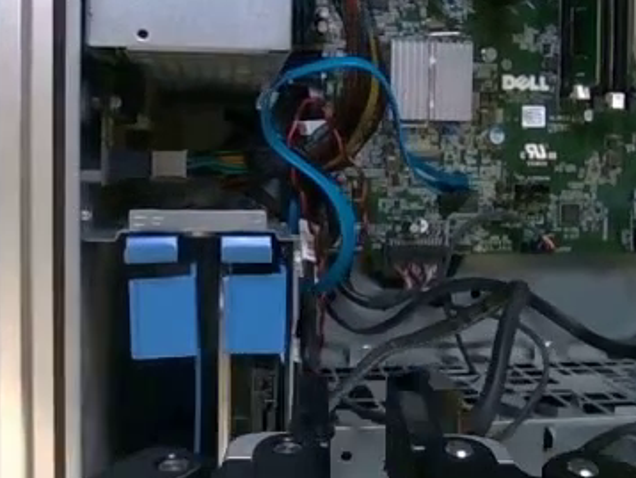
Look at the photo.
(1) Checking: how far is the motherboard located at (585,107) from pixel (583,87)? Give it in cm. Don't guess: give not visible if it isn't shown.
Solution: I get 2.4 cm.
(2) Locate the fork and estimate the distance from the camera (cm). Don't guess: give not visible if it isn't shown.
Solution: not visible
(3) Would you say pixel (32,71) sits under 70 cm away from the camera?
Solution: Yes
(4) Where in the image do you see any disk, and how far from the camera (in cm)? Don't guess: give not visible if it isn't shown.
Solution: (253,315), 23.2 cm
